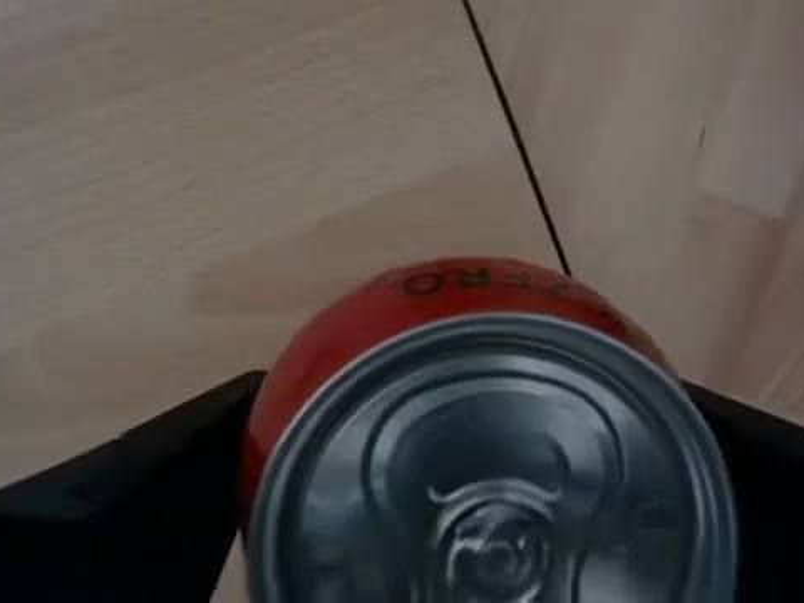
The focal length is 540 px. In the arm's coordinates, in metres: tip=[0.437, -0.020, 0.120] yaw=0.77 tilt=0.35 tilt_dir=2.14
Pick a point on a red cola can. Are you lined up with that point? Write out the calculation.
Red cola can: at (483, 461)
Going straight down, the gripper lands at: (464, 401)
Offset right in the picture ≈ -0.004 m
Offset up in the picture ≈ -0.001 m
Picture right, in the arm's axes = (cos(yaw), sin(yaw)) = (cos(0.77), sin(0.77)) = (0.718, 0.696)
Picture up, in the arm's axes = (-sin(yaw), cos(yaw)) = (-0.696, 0.718)
Move = offset right × picture right + offset up × picture up = -0.004 × (0.718, 0.696) + (-0.001) × (-0.696, 0.718) = (-0.002, -0.004) m
Goal = tip + move = (0.437, -0.020) + (-0.002, -0.004) = (0.435, -0.024) m
Length of the move = √((-0.002)² + (-0.004)²) = 0.004 m
Lined up (within 0.02 m)? 0.004 < 0.02, so yes
